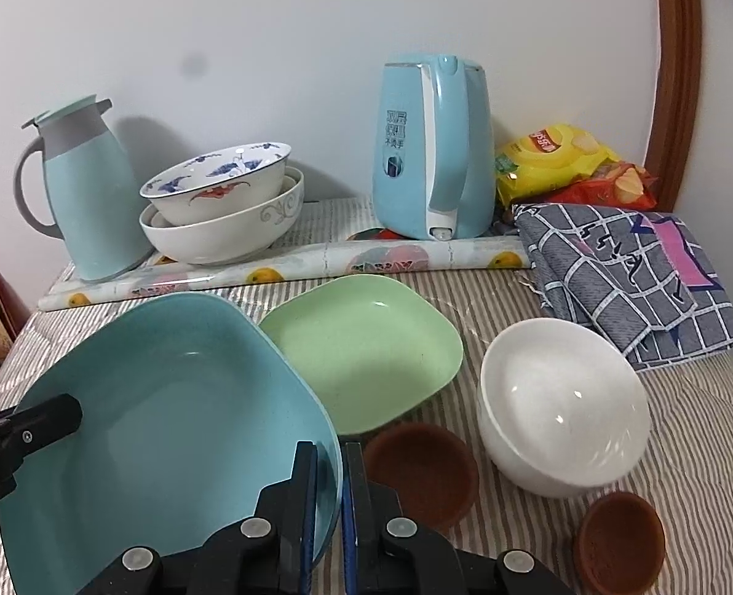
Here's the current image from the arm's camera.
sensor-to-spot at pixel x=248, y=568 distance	0.058 meters
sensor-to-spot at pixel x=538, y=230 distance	0.334 meters
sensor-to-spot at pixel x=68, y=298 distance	0.367 meters
